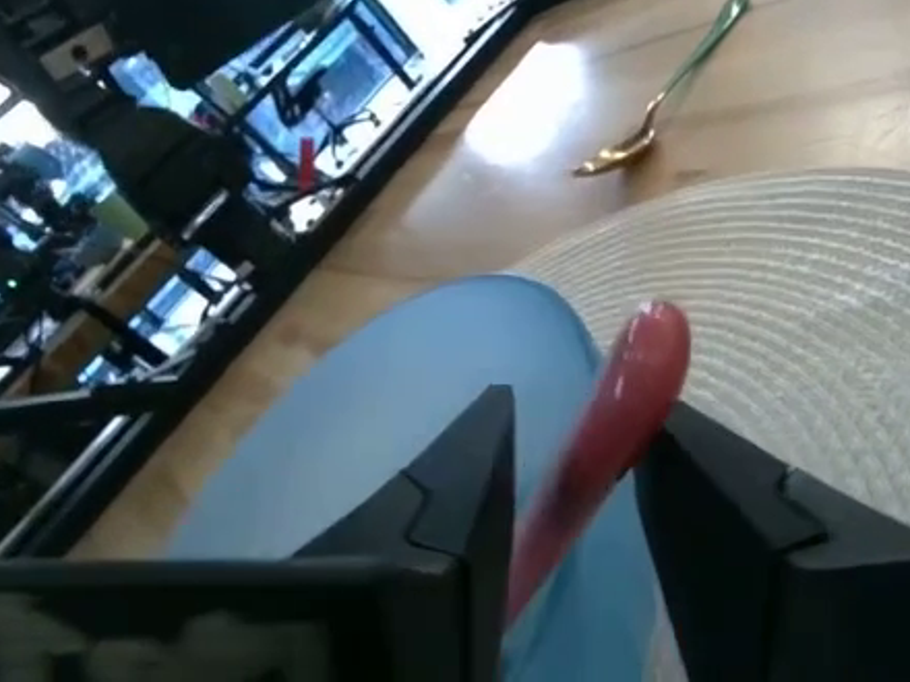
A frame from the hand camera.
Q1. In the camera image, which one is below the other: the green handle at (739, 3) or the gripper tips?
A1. In the camera image, the gripper tips are below the green handle at (739, 3).

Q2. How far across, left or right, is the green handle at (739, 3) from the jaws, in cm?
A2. That's 11.5 centimeters right.

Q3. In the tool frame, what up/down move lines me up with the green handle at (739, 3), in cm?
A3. Move the gripper 8.3 centimeters up.

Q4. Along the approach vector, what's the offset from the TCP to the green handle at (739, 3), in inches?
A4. Approximately 13.0 inches.

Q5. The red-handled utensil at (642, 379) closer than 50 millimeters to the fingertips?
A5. Yes

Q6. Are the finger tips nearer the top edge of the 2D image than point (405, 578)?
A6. Yes.

